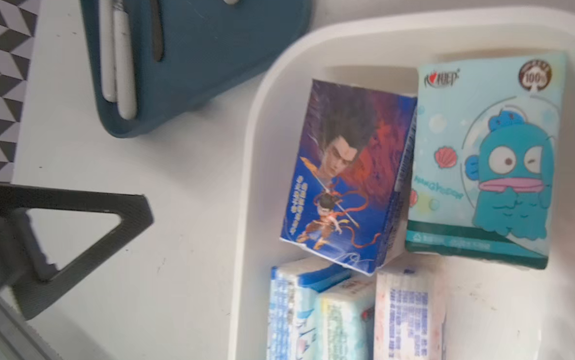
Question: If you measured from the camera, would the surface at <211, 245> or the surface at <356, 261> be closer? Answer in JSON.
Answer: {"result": "surface at <356, 261>"}

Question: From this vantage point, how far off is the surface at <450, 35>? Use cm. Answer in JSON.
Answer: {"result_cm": 12.3}

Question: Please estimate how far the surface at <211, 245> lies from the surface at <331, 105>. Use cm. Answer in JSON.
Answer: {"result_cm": 15.9}

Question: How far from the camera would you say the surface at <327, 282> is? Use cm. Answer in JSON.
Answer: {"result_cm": 15.9}

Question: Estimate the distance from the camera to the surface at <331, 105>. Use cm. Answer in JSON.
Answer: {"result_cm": 15.0}

